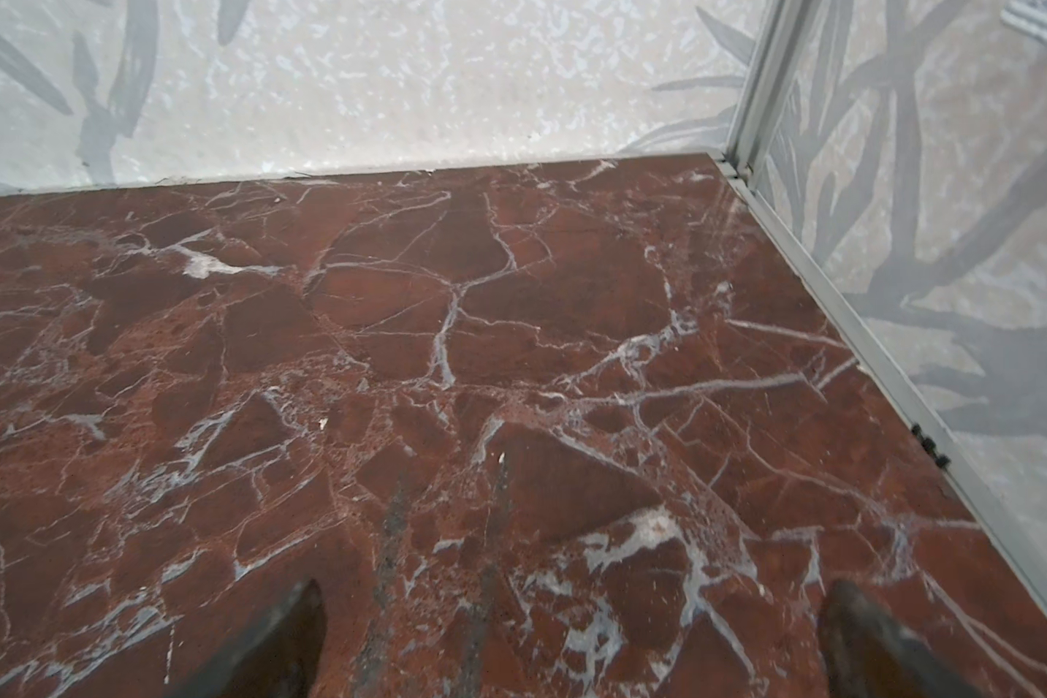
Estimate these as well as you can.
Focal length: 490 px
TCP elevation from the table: 0.14m
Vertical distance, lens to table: 0.25m
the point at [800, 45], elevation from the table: 0.09m
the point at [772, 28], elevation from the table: 0.10m
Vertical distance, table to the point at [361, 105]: 0.04m
